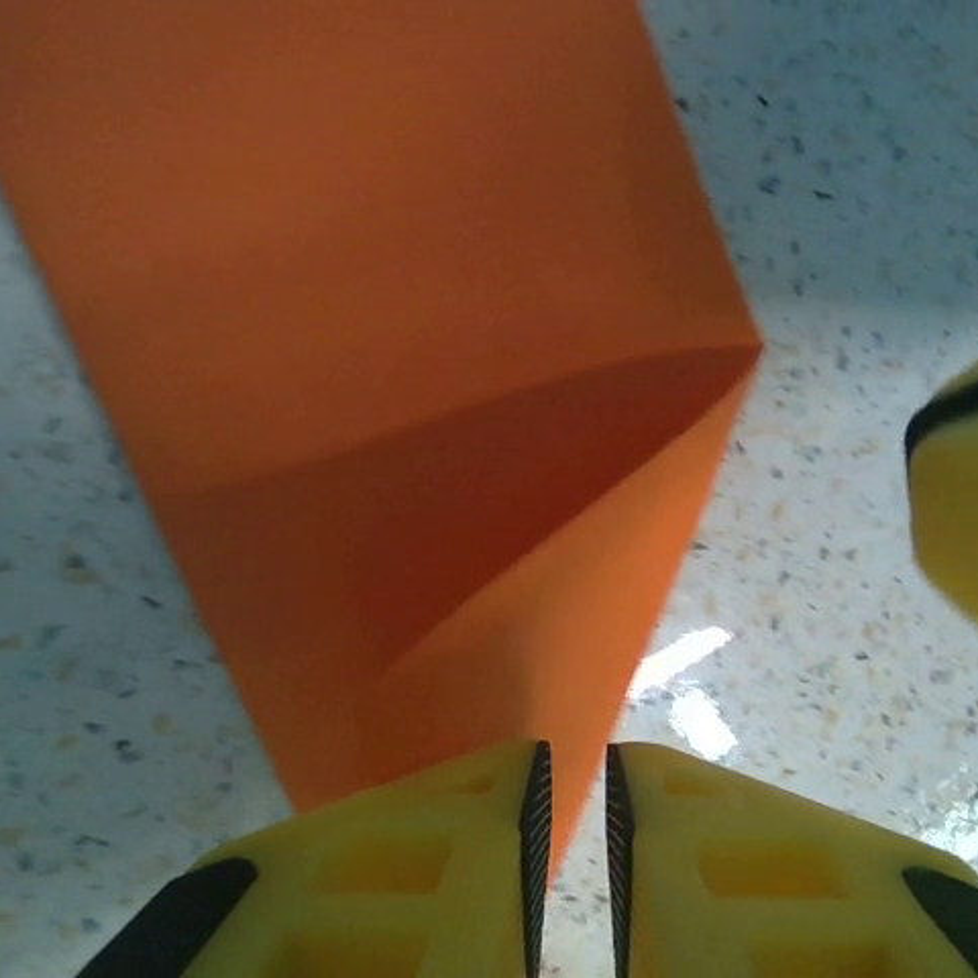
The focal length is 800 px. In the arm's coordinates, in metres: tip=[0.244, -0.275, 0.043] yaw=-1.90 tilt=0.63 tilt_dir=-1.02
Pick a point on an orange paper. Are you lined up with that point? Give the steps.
Orange paper: pixel (386, 263)
Going straight down, the gripper lands at: (490, 707)
Gap right in the picture ≈ -0.017 m
Gap up in the picture ≈ 0.066 m
Picture right, in the arm's axes = (cos(yaw), sin(yaw)) = (cos(-1.90), sin(-1.90)) = (-0.323, -0.946)
Picture up, in the arm's axes = (-sin(yaw), cos(yaw)) = (0.946, -0.323)
Move = gap right × picture right + gap up × picture up = -0.017 × (-0.323, -0.946) + 0.066 × (0.946, -0.323) = (0.068, -0.005) m
Goal = tip + move = (0.244, -0.275) + (0.068, -0.005) = (0.312, -0.280) m
Distance to move = √(0.068² + (-0.005)²) = 0.068 m
Lined up (within 0.02 m)? 0.068 ≥ 0.02, so no
